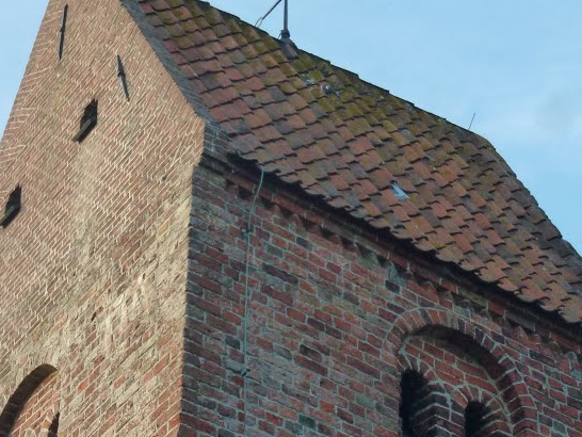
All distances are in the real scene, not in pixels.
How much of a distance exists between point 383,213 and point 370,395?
2.19m

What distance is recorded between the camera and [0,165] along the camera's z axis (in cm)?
2128

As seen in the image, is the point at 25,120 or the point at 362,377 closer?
the point at 362,377

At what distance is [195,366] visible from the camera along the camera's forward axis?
51.4 feet

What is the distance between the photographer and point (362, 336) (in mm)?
17086

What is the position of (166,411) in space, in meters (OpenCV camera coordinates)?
(-0.90, 1.40, 15.44)

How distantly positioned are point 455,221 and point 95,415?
444 cm

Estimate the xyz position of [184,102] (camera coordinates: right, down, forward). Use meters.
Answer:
(-0.89, -0.97, 17.85)

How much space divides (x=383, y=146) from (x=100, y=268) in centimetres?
369

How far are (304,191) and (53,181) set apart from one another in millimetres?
3102

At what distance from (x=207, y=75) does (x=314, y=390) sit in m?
4.01

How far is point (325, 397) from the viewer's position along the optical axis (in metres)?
16.4

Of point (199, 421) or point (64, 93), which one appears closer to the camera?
point (199, 421)

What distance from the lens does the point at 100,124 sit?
19255mm

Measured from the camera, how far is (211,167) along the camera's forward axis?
17.1 metres

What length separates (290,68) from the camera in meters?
20.6

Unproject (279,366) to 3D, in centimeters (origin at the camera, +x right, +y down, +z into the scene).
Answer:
(-9, 113, 1624)

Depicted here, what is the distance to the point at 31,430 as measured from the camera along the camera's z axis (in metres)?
17.8

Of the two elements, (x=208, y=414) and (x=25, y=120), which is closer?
(x=208, y=414)

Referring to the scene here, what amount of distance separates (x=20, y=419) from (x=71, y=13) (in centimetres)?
472

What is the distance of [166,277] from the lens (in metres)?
16.5
